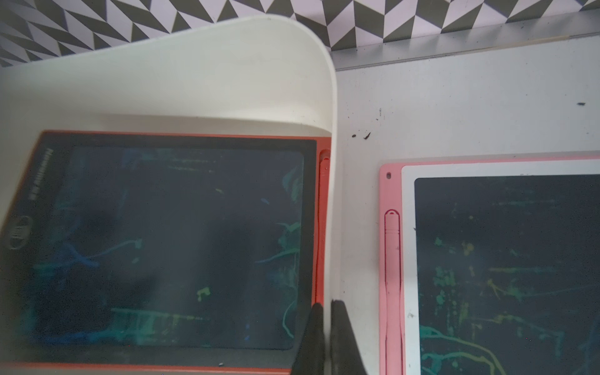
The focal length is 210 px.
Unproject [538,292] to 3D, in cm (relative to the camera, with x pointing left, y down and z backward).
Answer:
(-13.7, 5.5, -12.5)

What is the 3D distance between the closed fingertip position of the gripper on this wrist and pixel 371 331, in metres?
0.071

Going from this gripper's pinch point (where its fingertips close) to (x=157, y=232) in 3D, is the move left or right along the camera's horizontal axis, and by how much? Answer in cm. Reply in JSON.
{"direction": "left", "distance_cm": 9.8}

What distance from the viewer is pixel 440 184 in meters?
0.151

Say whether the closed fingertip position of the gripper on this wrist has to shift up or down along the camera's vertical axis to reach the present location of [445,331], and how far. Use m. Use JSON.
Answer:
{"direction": "down", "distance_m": 0.030}

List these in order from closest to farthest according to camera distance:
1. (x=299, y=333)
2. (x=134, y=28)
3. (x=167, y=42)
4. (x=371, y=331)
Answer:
(x=299, y=333) → (x=167, y=42) → (x=371, y=331) → (x=134, y=28)

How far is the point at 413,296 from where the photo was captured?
0.139m

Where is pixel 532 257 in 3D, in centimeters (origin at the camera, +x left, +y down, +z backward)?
(-13.8, 3.7, -13.0)

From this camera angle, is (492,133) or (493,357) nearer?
(493,357)

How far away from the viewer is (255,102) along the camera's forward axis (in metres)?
0.152

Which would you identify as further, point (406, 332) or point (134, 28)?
point (134, 28)

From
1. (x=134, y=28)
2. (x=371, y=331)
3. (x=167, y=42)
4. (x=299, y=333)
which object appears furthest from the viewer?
(x=134, y=28)

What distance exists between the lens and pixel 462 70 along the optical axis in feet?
0.566

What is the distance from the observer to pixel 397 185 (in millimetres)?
158

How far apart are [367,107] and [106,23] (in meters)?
0.247

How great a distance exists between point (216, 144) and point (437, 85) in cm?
18.1

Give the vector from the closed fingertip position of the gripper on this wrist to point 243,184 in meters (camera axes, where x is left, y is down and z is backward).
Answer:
(0.046, -0.057, -0.049)

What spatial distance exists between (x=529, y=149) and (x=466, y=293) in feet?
0.336

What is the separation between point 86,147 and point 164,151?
0.206 ft

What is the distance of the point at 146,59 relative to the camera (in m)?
0.131

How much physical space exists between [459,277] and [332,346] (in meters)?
0.115

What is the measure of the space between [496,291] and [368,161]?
0.368 ft

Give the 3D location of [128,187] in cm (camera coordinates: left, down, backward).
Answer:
(12.4, -0.4, -14.3)

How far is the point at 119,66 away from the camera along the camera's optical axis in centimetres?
13.8

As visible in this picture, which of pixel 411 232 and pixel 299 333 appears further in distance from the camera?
pixel 411 232

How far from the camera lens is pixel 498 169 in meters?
0.145

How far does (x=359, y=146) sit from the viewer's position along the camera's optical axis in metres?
0.172
